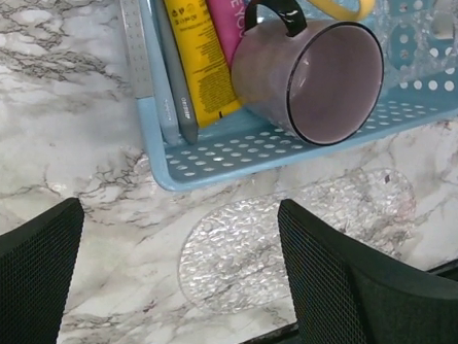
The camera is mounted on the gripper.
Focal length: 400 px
Query: Between saying the basket at (428, 70) is on the photo's right and saying it is on the photo's left, which is the mistake, the first or the second?
Result: the second
Query: If the gripper is at the image centre, which way, right or left, must it move in the image to get away from the basket at (428, 70)?
Result: left
